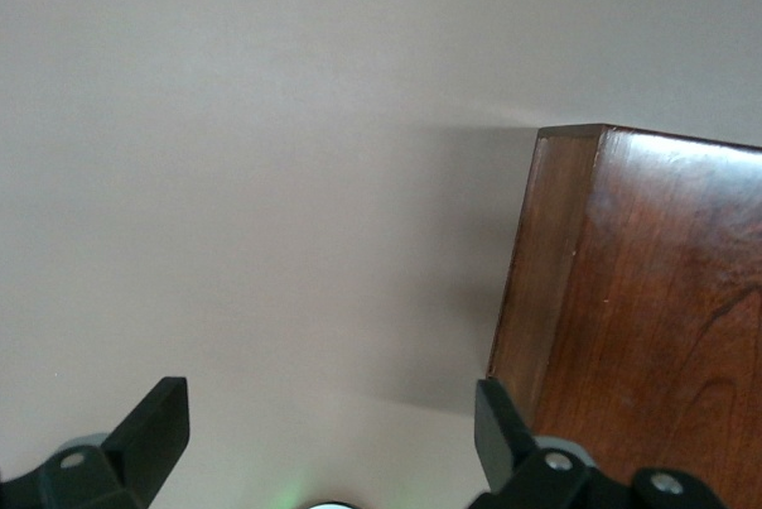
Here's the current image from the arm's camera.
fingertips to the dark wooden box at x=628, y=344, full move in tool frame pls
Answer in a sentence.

Move the gripper 25.0 cm to the right, 7.3 cm down and 26.7 cm forward.

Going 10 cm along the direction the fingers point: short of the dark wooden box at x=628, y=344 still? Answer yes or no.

Yes

